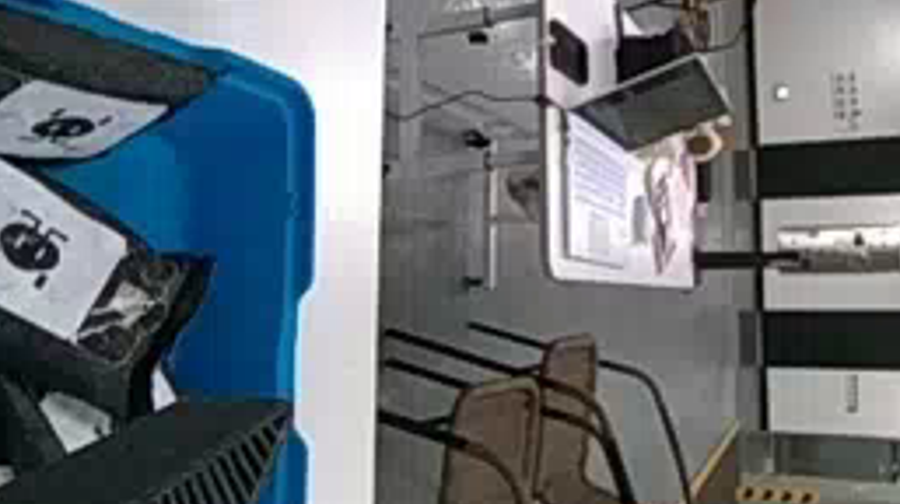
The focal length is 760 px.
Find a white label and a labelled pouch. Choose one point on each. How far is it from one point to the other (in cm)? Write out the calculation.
White label: at (26, 253), depth ≈ 31.5 cm
Labelled pouch: at (64, 306), depth ≈ 32.2 cm
Difference across the image ≈ 2.6 cm
Depth difference = 32.2 - 31.5 = 0.7 cm
Total distance = sqrt(difference across the image^2 + depth difference^2) = sqrt(2.6^2 + 0.7^2) = 2.7 cm
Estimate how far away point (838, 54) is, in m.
8.178
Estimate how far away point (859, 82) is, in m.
8.144
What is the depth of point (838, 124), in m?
8.234
